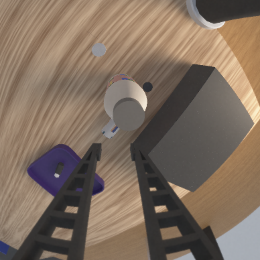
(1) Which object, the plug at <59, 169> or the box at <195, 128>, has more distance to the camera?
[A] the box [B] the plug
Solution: [B]
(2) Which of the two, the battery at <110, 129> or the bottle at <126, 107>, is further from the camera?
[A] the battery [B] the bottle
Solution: [A]
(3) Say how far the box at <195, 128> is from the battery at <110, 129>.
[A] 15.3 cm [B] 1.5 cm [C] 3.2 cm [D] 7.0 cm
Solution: [A]
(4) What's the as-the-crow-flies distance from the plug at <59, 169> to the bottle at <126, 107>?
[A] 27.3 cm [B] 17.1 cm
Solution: [A]
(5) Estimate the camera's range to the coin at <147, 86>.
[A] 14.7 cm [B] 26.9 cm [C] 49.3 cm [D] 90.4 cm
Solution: [B]
